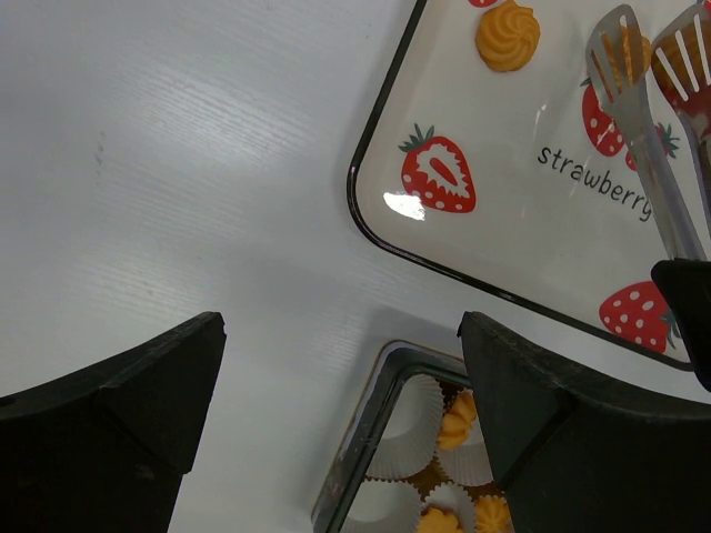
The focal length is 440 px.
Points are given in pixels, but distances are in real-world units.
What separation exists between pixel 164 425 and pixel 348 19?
253mm

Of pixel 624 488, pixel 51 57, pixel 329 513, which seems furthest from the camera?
pixel 329 513

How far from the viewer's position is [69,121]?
0.250 metres

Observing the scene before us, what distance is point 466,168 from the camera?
0.296m

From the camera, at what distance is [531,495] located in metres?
0.093

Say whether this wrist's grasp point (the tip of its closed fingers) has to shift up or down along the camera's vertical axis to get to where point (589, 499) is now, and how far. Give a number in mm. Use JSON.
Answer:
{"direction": "down", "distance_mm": 21}

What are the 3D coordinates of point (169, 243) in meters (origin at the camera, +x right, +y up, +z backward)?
(-0.121, 0.018, -0.276)

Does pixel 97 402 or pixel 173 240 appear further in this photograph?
pixel 173 240

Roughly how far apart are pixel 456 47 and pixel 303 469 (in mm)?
317

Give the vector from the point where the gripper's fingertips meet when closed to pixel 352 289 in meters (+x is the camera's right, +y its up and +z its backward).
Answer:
(0.002, 0.005, -0.155)

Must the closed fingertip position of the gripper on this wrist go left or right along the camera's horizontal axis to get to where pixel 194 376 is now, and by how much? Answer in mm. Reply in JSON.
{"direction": "left", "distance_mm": 41}

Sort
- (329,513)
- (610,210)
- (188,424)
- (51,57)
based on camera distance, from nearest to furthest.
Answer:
(188,424) < (51,57) < (329,513) < (610,210)

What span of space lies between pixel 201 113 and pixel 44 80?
0.281ft

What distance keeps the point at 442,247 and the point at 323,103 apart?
12.4 cm

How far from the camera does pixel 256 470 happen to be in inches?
12.73

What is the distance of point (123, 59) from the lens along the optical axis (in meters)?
0.248

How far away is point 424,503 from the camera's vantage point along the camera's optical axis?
0.323m

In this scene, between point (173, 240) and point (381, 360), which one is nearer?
point (173, 240)

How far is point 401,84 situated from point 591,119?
14.0 centimetres

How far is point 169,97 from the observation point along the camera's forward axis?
0.257m

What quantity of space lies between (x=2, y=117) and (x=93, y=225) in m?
0.074

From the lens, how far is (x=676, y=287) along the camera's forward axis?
23.3 centimetres

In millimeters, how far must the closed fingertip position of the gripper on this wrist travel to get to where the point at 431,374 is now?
142

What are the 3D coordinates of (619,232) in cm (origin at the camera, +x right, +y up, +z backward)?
(19.8, 3.0, -32.7)

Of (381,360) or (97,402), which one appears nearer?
(97,402)

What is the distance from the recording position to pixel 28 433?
6.3 centimetres

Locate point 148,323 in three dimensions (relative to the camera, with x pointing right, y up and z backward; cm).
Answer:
(-13.9, -3.4, -28.5)
